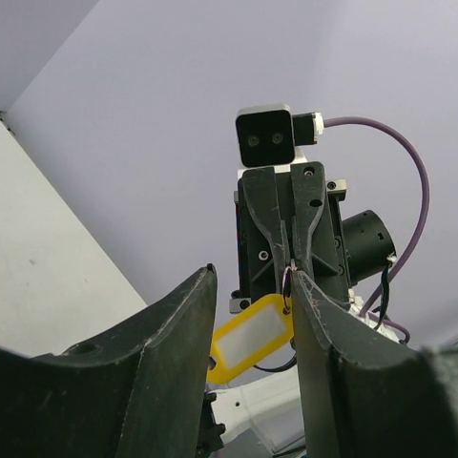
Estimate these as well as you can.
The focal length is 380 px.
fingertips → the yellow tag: 2.3 in
